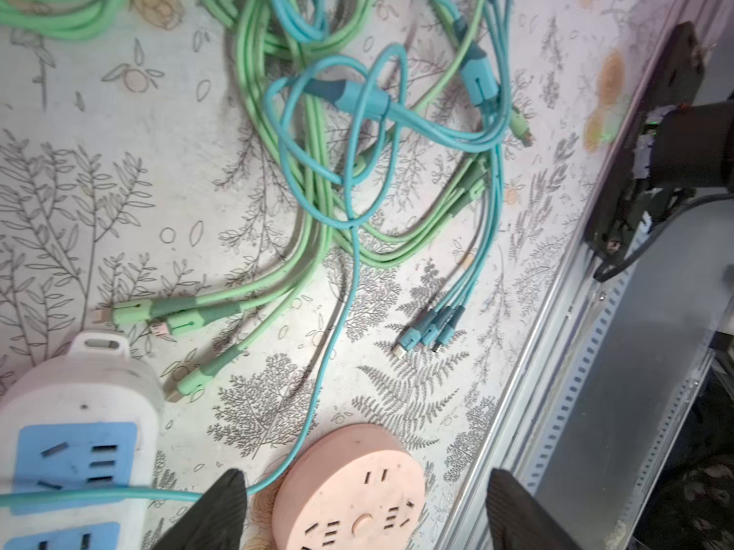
the pink adapter @ (352, 493) above/below tool axis (wrist cam) = down 3.8 inches
distance from fingertips to the white power strip @ (72, 429) = 4.4 inches
the pink adapter @ (352, 493) lateral displacement from the jaws = left 0.3 inches
jaw tips to the pink adapter @ (352, 493) forward along the gripper's pointing direction = 2.6 inches
